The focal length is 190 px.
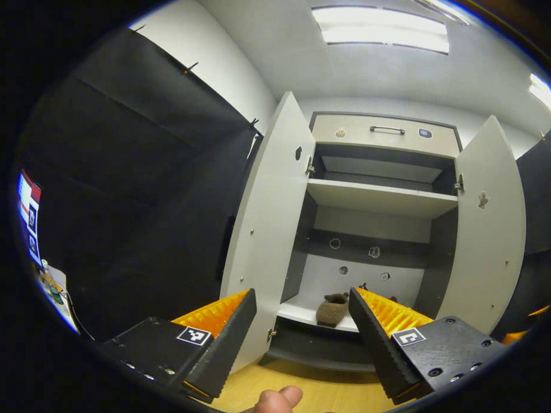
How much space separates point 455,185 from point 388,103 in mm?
1837

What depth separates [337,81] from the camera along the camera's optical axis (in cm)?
158.4

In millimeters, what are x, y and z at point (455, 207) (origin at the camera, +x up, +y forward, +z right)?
(-3, 370, 521)

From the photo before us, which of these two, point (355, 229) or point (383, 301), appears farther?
point (355, 229)

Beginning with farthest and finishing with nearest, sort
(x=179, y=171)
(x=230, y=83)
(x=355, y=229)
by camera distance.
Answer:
(x=230, y=83) → (x=179, y=171) → (x=355, y=229)

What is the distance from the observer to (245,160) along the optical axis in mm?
1196

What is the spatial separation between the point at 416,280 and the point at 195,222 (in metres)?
1.034

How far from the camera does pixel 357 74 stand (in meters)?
1.382

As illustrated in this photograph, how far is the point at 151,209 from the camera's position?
0.738 m

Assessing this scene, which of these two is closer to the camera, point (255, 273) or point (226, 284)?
point (226, 284)

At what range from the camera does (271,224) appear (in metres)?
0.392

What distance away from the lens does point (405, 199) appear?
1.392 ft

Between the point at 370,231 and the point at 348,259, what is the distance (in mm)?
149

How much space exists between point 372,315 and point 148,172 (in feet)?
3.047

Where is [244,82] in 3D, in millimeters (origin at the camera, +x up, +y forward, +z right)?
(1478, 1603, -402)

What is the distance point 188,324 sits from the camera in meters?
0.082

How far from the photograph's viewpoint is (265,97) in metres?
1.947

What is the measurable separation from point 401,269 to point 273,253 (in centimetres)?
50.2

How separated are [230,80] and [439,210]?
1992mm

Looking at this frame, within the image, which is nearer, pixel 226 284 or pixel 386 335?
pixel 386 335

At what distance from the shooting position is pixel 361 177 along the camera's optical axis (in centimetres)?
71.3

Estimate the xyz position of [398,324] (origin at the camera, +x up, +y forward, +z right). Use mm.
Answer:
(-76, 70, 64)

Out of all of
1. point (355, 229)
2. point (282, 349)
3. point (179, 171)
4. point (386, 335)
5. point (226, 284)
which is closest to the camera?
point (386, 335)
